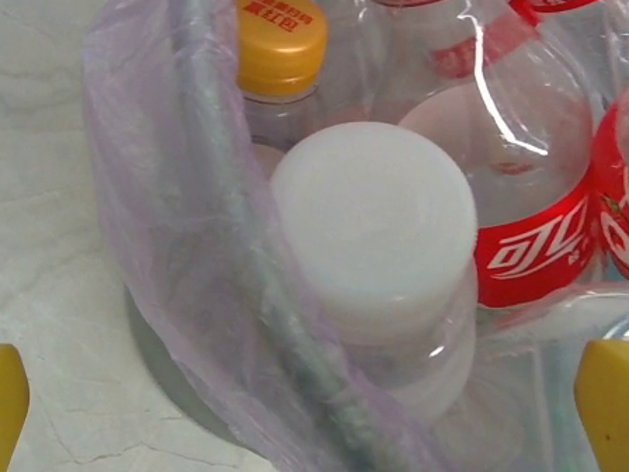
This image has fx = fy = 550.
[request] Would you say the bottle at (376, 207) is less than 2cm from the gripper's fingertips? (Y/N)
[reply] N
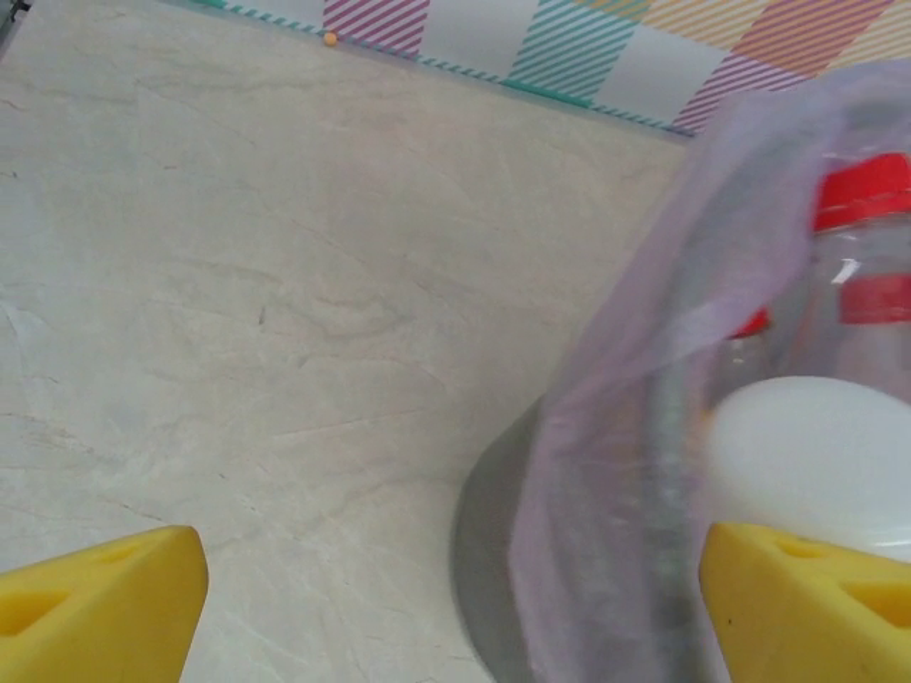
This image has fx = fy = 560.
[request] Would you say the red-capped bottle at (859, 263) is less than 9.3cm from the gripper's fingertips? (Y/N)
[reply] N
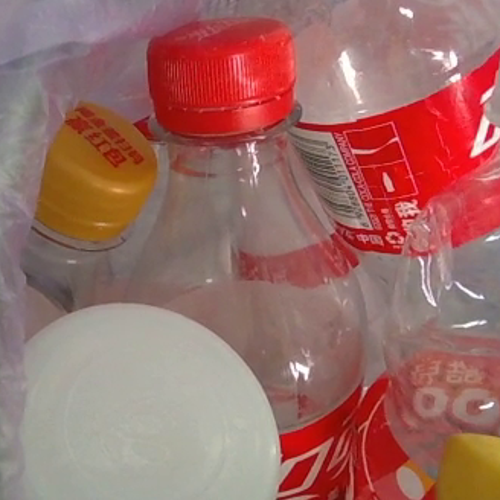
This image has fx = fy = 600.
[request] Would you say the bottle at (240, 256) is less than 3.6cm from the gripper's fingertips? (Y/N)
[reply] N
